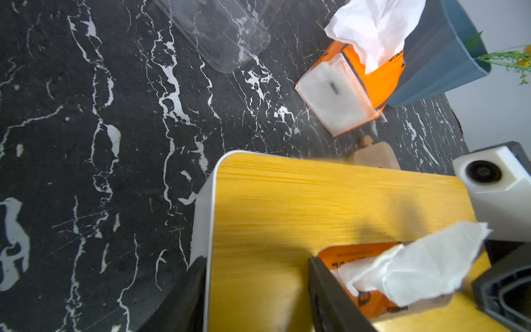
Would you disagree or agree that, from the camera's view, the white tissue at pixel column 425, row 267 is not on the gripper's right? Disagree.
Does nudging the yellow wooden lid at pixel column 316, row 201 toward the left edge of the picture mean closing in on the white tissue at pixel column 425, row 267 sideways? No.
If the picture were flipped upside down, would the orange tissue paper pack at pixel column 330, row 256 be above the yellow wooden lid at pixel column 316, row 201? Yes.
